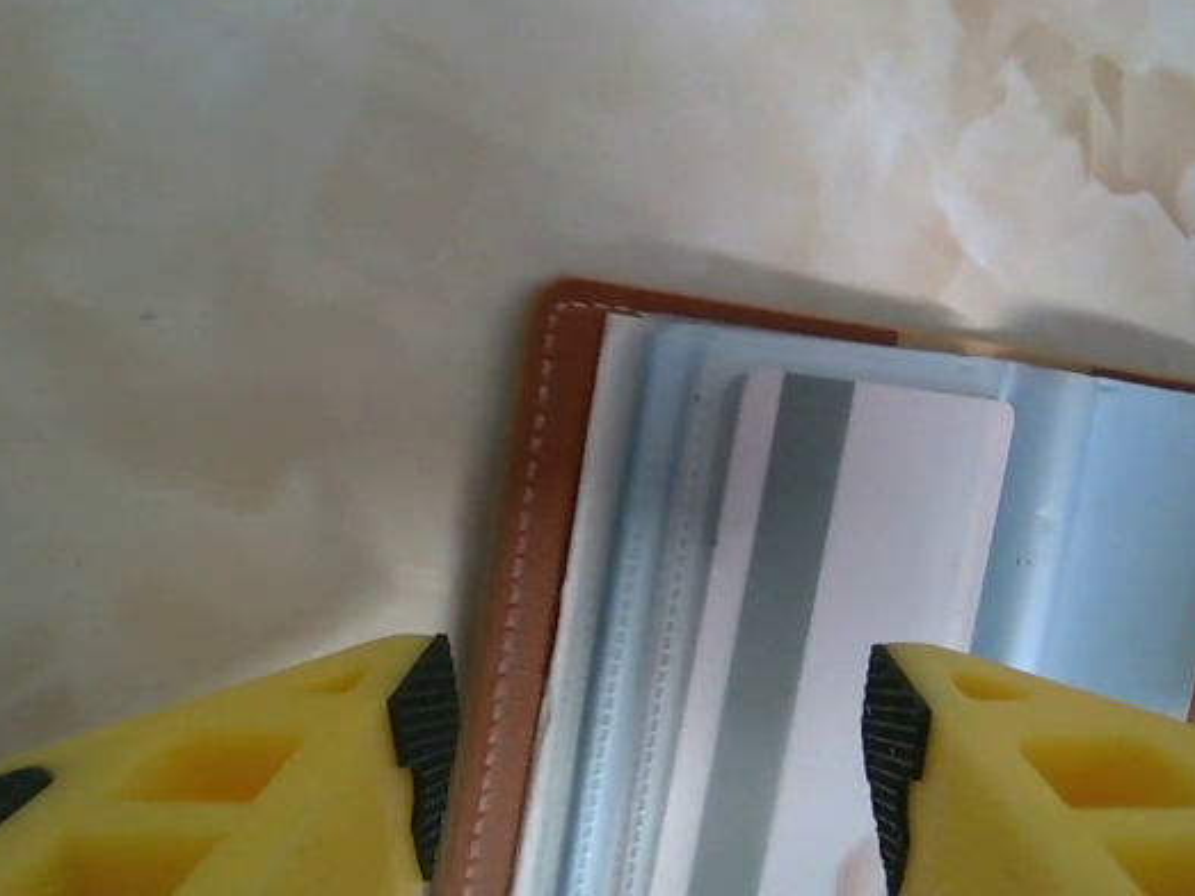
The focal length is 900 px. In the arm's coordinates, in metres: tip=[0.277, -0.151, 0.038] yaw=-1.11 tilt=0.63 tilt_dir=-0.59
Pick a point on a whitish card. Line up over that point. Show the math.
Whitish card: pixel (855, 577)
Going straight down, the gripper lands at: (562, 602)
Offset right in the picture ≈ 0.046 m
Offset up in the picture ≈ -0.005 m, after correcting for the viewing angle (in raw pixels, the point is above the landing spot)
Picture right, in the arm's axes = (cos(yaw), sin(yaw)) = (cos(-1.11), sin(-1.11)) = (0.445, -0.896)
Picture up, in the arm's axes = (-sin(yaw), cos(yaw)) = (0.896, 0.445)
Move = offset right · picture right + offset up · picture up = 0.046 · (0.445, -0.896) + (-0.005) · (0.896, 0.445) = (0.016, -0.043) m
Goal = tip + move = (0.277, -0.151) + (0.016, -0.043) = (0.293, -0.194) m
Distance to move = √(0.016² + (-0.043)²) = 0.046 m
Lined up to begin with (within 0.02 m)? 0.046 ≥ 0.02, so no
